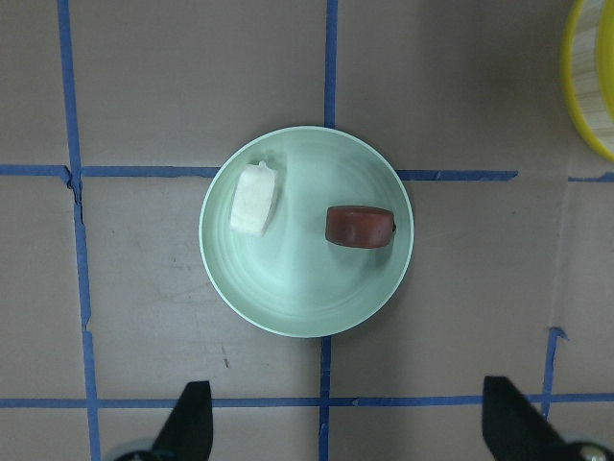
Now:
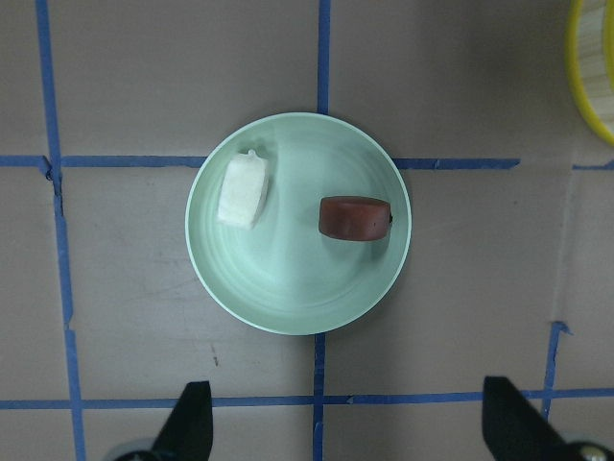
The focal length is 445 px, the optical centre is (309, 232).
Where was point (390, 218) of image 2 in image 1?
[394, 227]
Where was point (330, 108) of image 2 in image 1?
[336, 121]
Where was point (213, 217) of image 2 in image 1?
[225, 225]
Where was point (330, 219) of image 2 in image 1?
[336, 227]
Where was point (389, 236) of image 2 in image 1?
[393, 244]
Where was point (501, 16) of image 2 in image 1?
[499, 36]
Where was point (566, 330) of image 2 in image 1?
[564, 336]
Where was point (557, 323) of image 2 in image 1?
[555, 329]
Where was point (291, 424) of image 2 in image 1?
[298, 424]
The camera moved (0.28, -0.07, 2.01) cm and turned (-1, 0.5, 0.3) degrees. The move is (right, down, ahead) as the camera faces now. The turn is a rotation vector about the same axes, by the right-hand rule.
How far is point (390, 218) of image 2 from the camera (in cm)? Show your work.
Same point in image 1: (394, 227)
Lens distortion: small
Without the rotation = (394, 227) rotated by (1, -0.5, -0.3) degrees = (390, 219)
Disparity in y = 219 − 218 = 1 px, too small to triangulate
Estimated depth ≈ 40.2 cm
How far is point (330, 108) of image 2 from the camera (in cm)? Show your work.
Same point in image 1: (336, 121)
Lens distortion: small
Without the rotation = (336, 121) rotated by (1, -0.5, -0.3) degrees = (332, 113)
Disparity in y = 113 − 108 = 5 px, too small to triangulate
Estimated depth ≈ 40.1 cm
